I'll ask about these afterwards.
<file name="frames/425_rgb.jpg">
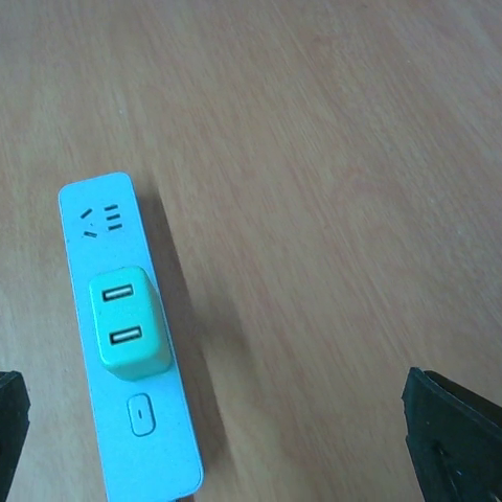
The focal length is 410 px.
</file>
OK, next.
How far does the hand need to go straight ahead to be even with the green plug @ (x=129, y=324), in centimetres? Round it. Only counting the approach direction, the green plug @ (x=129, y=324) is forward of the fingertip plane by 6 cm.
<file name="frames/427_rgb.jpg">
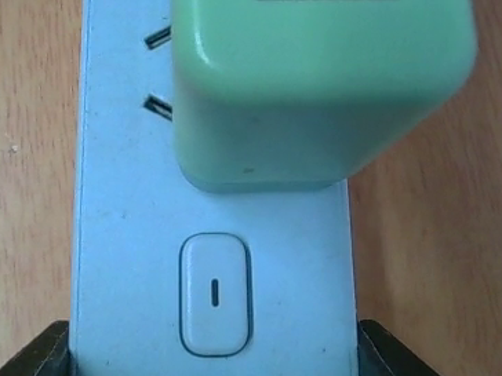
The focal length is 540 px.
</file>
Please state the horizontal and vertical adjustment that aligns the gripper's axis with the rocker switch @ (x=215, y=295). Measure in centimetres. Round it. To point right at the rocker switch @ (x=215, y=295), I need to shift 0 cm right and 2 cm up.
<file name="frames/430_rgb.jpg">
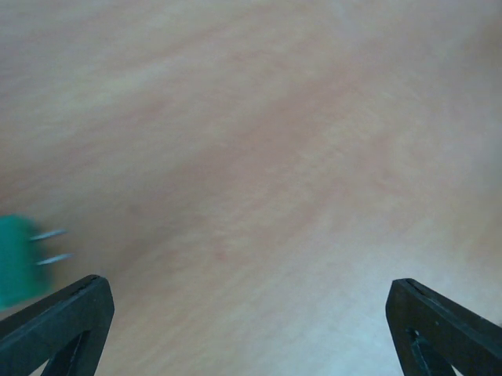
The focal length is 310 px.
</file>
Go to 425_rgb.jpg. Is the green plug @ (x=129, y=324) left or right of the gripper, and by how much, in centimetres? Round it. The lateral shift required before the jaws line up with the green plug @ (x=129, y=324) is 3 cm left.
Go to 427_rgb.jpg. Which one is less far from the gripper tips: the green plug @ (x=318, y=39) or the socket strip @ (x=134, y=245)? Between the green plug @ (x=318, y=39) and the socket strip @ (x=134, y=245), the closer to the fingers is the socket strip.
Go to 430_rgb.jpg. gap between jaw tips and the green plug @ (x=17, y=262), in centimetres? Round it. The Euclidean distance from the gripper fingertips to the green plug @ (x=17, y=262) is 12 cm.
